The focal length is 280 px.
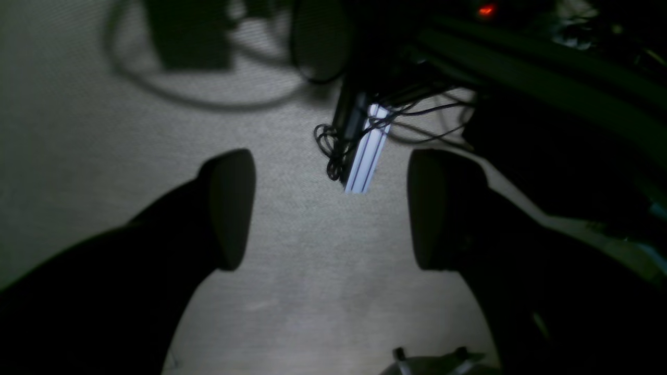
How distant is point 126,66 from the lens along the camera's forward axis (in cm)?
28.1

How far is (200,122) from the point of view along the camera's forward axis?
32.0 cm

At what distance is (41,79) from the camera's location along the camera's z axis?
278 millimetres

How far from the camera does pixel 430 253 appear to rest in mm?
83

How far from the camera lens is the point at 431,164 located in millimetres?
82

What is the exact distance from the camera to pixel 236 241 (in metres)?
0.092

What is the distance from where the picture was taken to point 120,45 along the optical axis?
0.886ft

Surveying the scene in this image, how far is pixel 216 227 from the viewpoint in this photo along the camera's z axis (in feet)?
0.261

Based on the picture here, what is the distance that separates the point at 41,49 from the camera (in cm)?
26.4
